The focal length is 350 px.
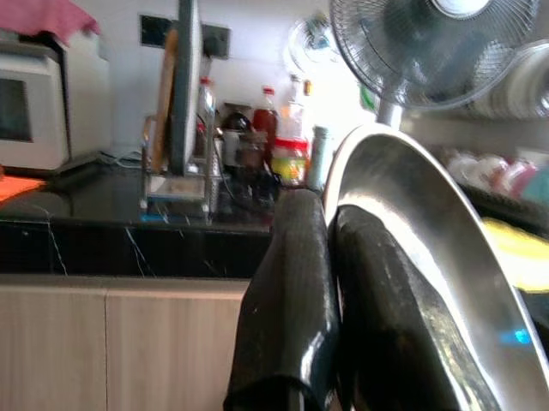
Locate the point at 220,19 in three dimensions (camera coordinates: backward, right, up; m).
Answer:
(-0.942, -0.146, 0.496)

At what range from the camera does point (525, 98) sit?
0.787 m

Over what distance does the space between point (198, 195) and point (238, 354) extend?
0.616m

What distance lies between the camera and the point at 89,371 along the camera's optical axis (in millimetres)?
600

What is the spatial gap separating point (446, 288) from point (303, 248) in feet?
0.593

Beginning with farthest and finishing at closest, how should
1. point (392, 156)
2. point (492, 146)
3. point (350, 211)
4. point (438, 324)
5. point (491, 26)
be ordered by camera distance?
point (492, 146), point (491, 26), point (392, 156), point (350, 211), point (438, 324)

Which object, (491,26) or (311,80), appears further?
(311,80)

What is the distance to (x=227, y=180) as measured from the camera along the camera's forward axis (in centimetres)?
91.5

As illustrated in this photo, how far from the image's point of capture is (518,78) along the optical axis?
795 millimetres

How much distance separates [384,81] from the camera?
617mm

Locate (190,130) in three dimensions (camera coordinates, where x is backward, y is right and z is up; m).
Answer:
(-0.582, -0.140, 0.119)

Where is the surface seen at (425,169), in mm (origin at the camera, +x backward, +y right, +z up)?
(-199, 86, 18)

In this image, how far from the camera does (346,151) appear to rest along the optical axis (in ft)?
0.399

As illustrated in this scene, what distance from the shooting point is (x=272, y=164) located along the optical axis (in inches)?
36.04

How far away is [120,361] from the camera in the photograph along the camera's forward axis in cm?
60.5

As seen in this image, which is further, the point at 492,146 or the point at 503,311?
the point at 492,146

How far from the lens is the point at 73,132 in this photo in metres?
0.766

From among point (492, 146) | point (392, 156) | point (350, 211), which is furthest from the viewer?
point (492, 146)

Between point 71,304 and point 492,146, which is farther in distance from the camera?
point 492,146

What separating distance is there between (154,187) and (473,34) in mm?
595

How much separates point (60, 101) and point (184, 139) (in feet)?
1.075

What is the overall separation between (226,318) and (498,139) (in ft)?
2.683

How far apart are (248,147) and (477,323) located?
0.773 metres
